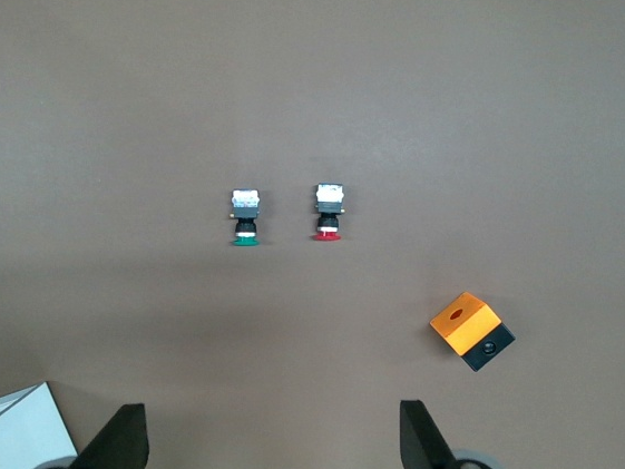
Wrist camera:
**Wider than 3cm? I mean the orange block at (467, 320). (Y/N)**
Y

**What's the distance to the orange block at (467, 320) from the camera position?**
~565mm

